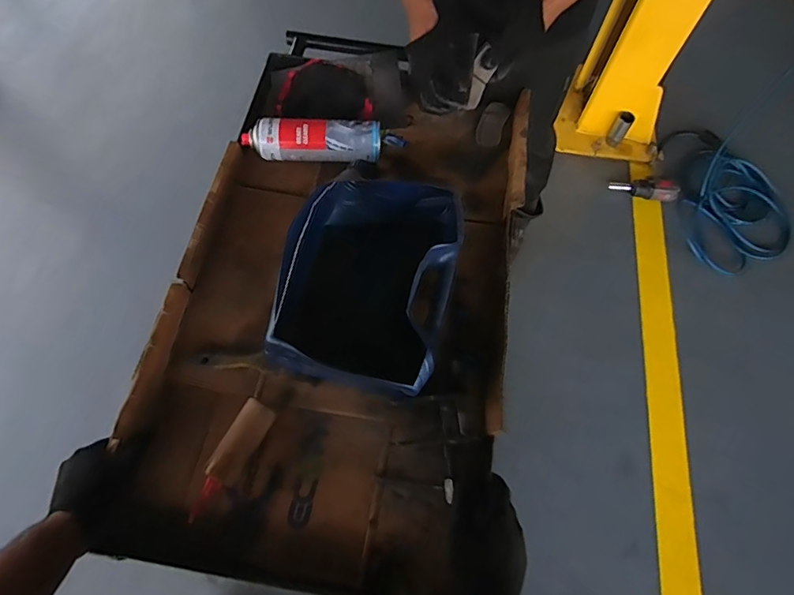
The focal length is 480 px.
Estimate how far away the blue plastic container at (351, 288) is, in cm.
66.5
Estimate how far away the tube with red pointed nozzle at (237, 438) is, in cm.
60.8
